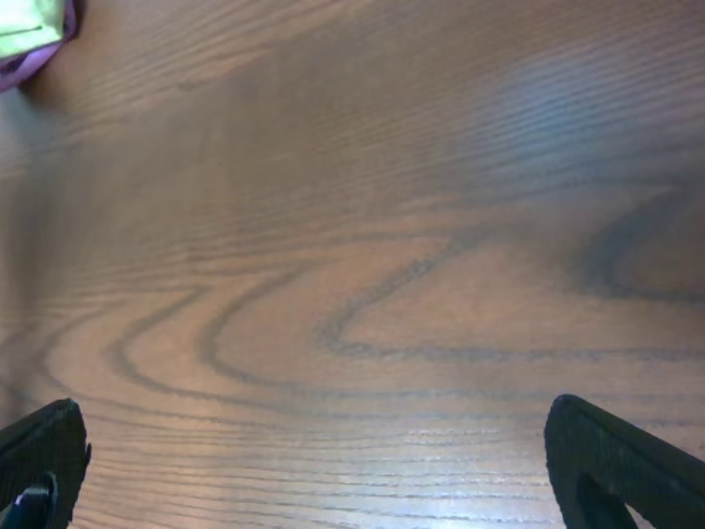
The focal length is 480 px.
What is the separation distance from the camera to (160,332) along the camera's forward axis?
1.126 feet

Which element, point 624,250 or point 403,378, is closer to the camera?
point 624,250

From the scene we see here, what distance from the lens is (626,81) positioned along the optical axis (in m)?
0.24

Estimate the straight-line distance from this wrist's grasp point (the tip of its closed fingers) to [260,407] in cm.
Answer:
20.8

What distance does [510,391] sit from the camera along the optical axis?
0.23 metres

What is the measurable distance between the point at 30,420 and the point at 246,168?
0.28 metres

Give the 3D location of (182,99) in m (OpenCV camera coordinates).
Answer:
(-0.146, -0.143, 0.397)

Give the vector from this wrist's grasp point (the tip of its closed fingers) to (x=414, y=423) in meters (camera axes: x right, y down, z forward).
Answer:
(0.040, 0.046, 0.151)

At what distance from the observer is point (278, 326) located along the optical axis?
297mm

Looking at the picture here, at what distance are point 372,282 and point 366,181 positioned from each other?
0.06m

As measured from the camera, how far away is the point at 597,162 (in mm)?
235

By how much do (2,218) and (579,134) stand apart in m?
0.57

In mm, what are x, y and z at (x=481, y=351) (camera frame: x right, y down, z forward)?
(62, 43, 239)

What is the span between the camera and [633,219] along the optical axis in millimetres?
223

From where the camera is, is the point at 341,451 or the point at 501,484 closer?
the point at 501,484

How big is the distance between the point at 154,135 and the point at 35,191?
0.622ft

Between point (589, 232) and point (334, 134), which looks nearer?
point (589, 232)

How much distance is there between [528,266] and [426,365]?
7.0 cm

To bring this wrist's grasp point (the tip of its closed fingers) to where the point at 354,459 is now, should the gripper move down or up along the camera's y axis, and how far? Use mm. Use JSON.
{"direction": "down", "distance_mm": 69}

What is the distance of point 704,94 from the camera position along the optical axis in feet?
0.73

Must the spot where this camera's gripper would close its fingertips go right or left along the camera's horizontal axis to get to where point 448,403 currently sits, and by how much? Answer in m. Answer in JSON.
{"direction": "right", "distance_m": 0.056}

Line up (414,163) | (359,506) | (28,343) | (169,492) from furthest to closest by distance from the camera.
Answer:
(28,343)
(169,492)
(414,163)
(359,506)

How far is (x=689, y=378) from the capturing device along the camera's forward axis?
201mm

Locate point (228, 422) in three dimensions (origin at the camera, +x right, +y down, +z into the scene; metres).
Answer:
(-0.079, 0.101, 0.298)

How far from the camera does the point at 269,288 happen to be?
307 mm

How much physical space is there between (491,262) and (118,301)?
0.962ft

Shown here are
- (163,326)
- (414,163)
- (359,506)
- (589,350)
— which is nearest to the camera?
(589,350)
